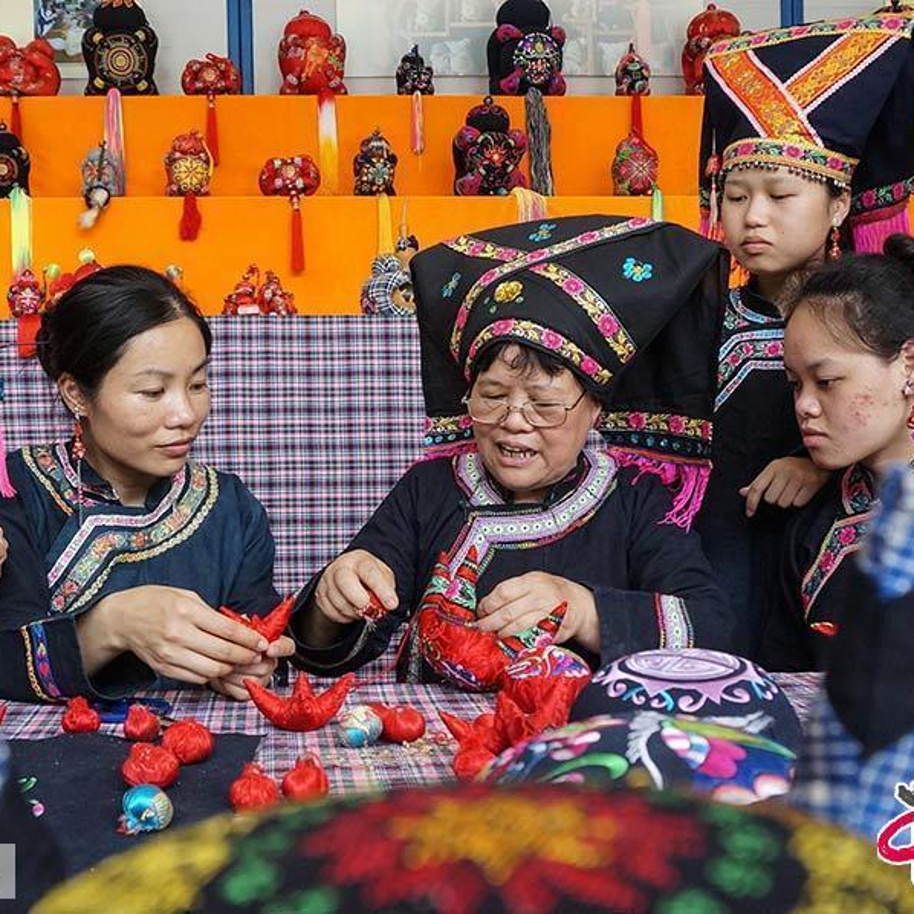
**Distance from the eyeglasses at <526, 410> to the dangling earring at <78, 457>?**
~0.47 m

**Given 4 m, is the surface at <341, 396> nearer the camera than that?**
yes

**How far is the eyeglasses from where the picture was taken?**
Somewhere near 1.84 m.

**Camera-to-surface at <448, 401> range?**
1.98 m from the camera.

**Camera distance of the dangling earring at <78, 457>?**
It's roughly 1.95 m from the lens.

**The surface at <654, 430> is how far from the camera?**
I'd say 1.97 m.

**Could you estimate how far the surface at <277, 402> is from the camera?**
2.72 m from the camera.

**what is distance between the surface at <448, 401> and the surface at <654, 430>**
~0.22 m

